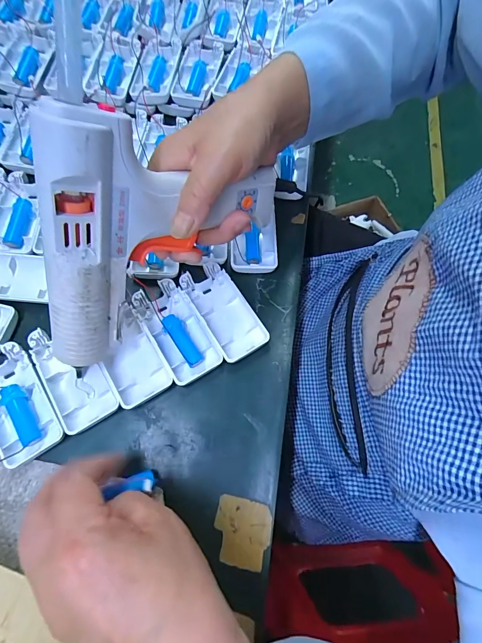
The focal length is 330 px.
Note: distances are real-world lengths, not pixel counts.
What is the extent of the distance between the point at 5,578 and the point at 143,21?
531 millimetres

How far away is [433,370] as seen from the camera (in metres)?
0.20

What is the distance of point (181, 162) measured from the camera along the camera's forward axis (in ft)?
0.71

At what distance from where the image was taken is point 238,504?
25.3 cm

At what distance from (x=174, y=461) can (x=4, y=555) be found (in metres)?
0.13

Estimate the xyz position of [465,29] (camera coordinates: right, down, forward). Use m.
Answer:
(0.153, -0.199, 0.225)

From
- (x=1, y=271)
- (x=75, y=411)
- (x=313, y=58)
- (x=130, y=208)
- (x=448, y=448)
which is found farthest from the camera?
(x=1, y=271)

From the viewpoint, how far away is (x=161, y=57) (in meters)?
0.37

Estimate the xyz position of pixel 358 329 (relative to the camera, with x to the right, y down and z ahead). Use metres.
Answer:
(0.117, 0.008, 0.327)

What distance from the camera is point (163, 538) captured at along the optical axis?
0.565 feet

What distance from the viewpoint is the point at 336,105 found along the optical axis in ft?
0.83

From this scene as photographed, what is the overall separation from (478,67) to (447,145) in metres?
1.21

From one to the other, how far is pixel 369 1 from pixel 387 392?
280 millimetres

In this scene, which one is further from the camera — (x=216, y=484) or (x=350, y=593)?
(x=350, y=593)

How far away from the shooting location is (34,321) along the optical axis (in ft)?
0.96

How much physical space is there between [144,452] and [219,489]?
2.59 inches

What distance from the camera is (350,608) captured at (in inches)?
33.38

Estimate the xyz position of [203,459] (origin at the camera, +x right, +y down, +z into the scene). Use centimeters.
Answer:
(-3.0, 11.0, 26.3)

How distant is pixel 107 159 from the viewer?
0.18m

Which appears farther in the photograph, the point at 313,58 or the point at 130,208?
the point at 313,58

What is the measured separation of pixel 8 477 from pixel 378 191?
4.684 feet

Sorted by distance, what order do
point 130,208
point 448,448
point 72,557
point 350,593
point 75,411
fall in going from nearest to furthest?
point 72,557, point 448,448, point 130,208, point 75,411, point 350,593

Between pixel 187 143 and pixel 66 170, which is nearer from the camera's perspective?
pixel 66 170
